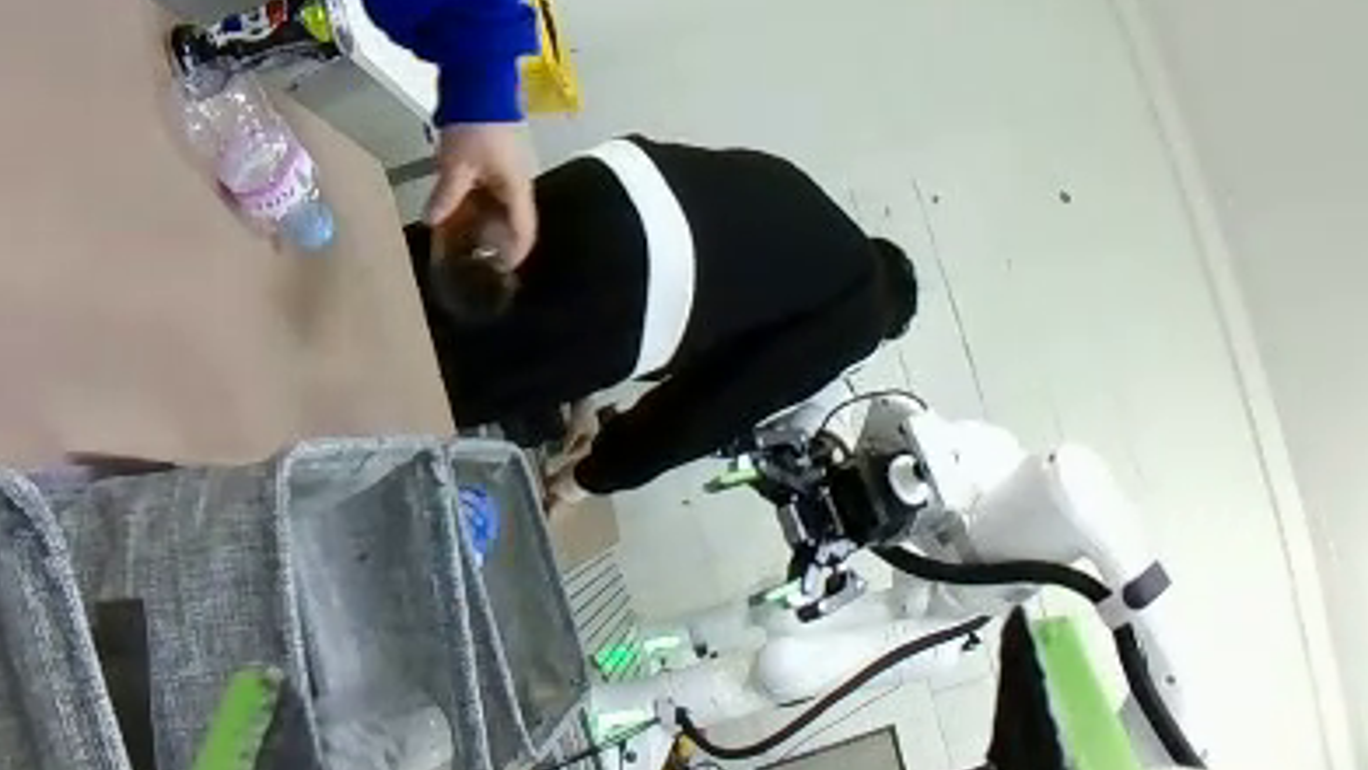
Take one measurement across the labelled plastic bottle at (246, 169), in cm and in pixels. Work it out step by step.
Actual size ≈ 6.1 cm
Endpoints: (218, 187), (299, 139)
Apparent size = √((299 − 218)² + (187 − 139)²) = 94 px
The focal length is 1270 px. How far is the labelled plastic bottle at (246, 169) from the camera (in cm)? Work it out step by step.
Depth = focal length × actual size ÷ apparent size = 1270 × 6.1 ÷ 94 = 82.4 cm
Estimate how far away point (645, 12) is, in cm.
366.9
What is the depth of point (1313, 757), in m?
3.35
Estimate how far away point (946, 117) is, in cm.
365.7
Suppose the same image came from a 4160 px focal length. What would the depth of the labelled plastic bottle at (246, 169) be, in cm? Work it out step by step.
Depth = focal length × actual size ÷ apparent size = 4160 × 6.1 ÷ 94 = 270.0 cm
